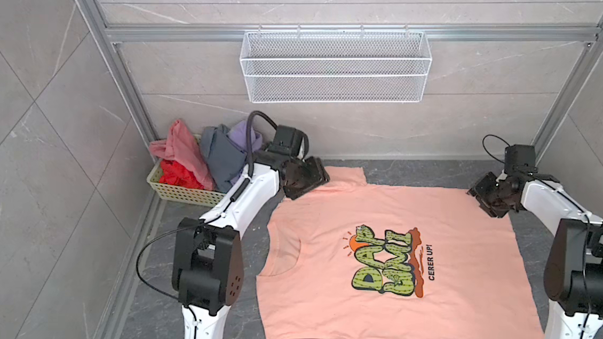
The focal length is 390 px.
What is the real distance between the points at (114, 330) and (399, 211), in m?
0.774
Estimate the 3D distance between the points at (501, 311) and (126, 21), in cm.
112.1
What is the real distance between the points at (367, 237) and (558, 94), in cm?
67.0
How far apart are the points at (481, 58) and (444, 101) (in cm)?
14.8
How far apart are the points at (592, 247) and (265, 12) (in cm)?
81.3
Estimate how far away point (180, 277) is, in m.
0.589
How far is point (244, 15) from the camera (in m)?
0.909
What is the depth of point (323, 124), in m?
1.167
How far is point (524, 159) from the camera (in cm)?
83.1
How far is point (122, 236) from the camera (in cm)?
106.0
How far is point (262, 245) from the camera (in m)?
1.032
